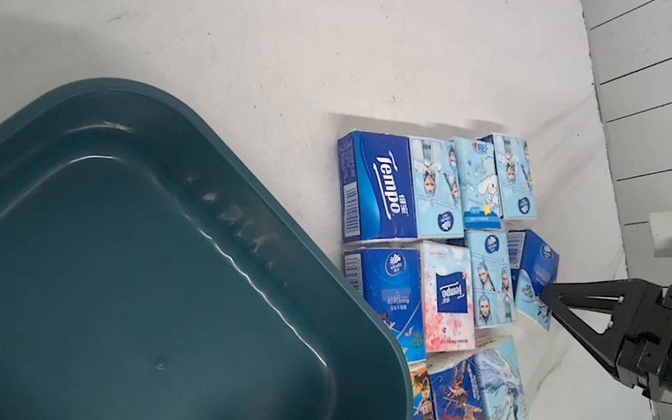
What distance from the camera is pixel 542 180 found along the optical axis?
0.52m

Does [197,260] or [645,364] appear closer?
[197,260]

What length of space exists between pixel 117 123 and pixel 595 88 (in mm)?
654

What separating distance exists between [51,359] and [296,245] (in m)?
0.13

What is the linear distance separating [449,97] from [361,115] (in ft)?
0.38

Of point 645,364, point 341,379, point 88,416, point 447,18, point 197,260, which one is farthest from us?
point 447,18

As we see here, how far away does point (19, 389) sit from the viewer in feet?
0.69

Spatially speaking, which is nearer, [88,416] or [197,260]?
[88,416]

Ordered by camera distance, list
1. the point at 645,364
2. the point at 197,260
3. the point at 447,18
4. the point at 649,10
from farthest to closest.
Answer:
the point at 649,10, the point at 447,18, the point at 645,364, the point at 197,260

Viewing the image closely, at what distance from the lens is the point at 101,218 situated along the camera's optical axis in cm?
23.9

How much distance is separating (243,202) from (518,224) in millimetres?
308

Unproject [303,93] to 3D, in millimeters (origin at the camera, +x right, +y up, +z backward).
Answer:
(-23, 79, -335)

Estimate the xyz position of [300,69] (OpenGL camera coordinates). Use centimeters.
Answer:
(-2.6, 9.6, -33.6)

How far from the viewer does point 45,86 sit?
0.23m

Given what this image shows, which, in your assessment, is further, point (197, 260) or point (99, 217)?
point (197, 260)

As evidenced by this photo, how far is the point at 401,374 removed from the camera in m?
0.27

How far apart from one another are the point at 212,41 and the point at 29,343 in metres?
0.19

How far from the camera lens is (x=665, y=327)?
0.34 meters

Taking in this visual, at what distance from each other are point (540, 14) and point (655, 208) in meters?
0.28

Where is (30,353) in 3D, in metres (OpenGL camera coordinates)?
(-0.144, -0.063, -0.214)

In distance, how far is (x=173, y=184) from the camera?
258mm

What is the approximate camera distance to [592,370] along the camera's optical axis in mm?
523

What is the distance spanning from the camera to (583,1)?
0.68 metres
